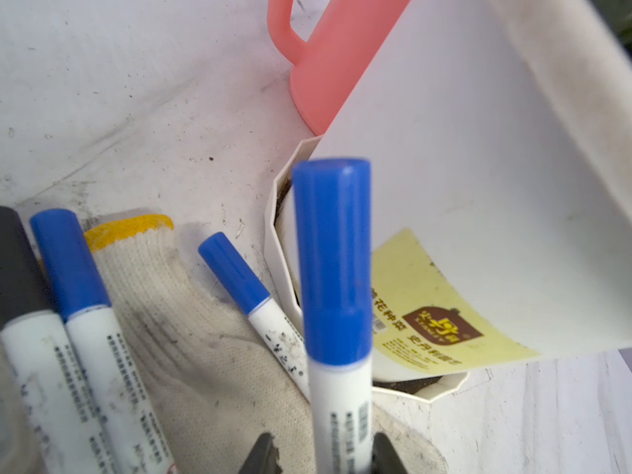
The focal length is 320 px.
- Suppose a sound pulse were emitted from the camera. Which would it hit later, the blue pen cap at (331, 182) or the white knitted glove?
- The white knitted glove
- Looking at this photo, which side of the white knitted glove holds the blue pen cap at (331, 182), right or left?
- Right
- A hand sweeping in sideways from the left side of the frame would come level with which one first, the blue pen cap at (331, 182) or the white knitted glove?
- The white knitted glove
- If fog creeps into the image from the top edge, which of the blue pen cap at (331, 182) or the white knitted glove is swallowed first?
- The blue pen cap
